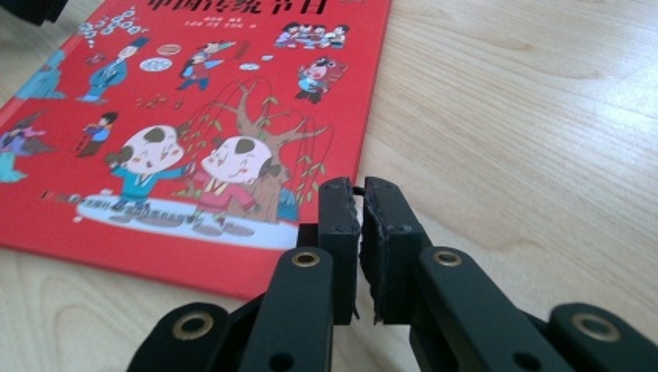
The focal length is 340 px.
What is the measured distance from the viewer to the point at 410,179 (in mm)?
135

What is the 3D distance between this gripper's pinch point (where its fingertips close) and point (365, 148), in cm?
4.0

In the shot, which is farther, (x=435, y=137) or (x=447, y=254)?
(x=435, y=137)

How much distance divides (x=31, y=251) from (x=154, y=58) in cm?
10.8

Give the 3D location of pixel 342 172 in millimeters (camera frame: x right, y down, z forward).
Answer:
(5, -4, 111)

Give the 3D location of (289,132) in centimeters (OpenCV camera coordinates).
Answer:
(-1.5, -2.0, 12.8)

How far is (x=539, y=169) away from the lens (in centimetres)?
13.2

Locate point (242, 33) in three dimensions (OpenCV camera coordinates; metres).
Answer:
(-0.045, -0.081, 0.178)

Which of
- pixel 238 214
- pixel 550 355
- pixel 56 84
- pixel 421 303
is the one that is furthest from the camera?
pixel 56 84

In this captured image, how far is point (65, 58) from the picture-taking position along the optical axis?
181 mm

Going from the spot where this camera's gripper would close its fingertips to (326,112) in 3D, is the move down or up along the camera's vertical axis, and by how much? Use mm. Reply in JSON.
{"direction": "up", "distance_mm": 36}

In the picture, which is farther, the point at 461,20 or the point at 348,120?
the point at 461,20

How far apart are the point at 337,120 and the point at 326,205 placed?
0.188 feet

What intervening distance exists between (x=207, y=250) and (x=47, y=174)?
82mm

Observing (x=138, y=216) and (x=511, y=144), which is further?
(x=511, y=144)

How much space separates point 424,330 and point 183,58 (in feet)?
0.552

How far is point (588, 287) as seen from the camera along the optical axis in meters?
0.107

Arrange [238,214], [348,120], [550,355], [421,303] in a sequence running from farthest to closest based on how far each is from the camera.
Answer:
[348,120] > [238,214] > [421,303] > [550,355]

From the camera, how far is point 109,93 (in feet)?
0.532

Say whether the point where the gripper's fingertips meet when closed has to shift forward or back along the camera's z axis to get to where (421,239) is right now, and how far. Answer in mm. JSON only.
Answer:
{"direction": "back", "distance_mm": 41}

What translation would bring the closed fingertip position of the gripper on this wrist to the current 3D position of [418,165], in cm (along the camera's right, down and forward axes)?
(2.8, -1.5, 2.6)

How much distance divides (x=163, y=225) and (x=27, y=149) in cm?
8.8

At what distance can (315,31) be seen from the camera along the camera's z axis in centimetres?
17.3

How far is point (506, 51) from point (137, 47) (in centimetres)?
19.4

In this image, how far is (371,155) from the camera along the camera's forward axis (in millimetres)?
143

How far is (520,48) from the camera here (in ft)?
0.555

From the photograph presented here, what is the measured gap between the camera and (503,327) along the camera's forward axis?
1.95 inches
